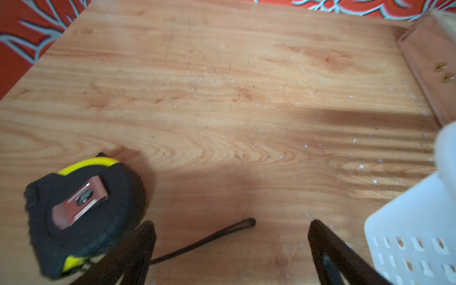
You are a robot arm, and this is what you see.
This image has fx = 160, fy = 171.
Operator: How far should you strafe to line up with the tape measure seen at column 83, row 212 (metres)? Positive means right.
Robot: -0.103
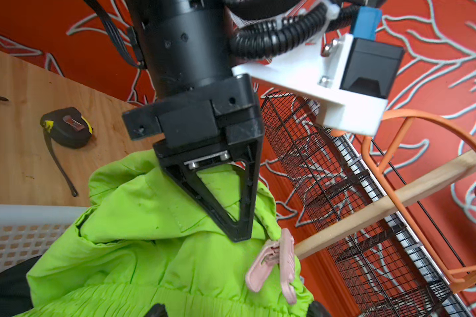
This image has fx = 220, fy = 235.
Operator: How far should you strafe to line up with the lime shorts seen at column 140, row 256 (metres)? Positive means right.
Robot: -0.091
